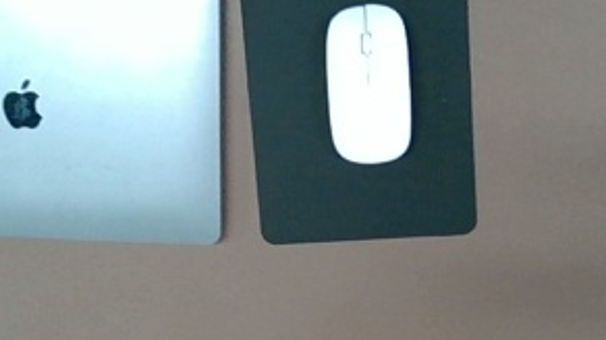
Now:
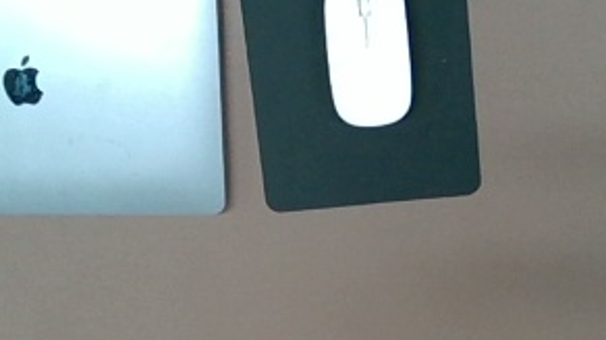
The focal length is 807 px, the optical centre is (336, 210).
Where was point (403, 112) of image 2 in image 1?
[402, 151]
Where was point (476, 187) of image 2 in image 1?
[471, 227]
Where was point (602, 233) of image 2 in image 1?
[596, 277]
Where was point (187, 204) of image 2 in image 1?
[183, 233]
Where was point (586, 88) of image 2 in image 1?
[585, 132]
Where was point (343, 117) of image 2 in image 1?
[341, 153]
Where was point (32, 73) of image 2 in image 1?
[31, 97]
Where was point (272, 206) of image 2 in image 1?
[268, 238]
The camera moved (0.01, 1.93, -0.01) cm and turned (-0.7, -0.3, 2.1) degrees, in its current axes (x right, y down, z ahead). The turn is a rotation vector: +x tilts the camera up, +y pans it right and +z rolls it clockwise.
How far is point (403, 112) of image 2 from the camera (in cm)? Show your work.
Match in image 1: (402, 151)
Lens distortion: small
Without the rotation = (402, 151) rotated by (0.7, 0.3, -2.1) degrees = (404, 139)
Parallax in y = 139 - 112 = 27 px
Pixels from centre = 139 - 210 = -71 px
Depth = (focal length * move down - pixels from centre * move ahead) / parallax = (807 * 1.93 - (-71) * (-0.01)) / 27 = (1557.51 - 0.71) / 27 = 1556.8 / 27 = 57.7 cm
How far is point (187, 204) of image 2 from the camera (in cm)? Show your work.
Match in image 1: (183, 233)
Lens distortion: small
Without the rotation = (183, 233) rotated by (0.7, 0.3, -2.1) degrees = (188, 229)
Parallax in y = 229 - 204 = 25 px
Pixels from centre = 229 - 210 = 19 px
Depth = (focal length * move down - pixels from centre * move ahead) / parallax = (807 * 1.93 - 19 * (-0.01)) / 25 = (1557.51 - (-0.19)) / 25 = 1557.7 / 25 = 62.3 cm
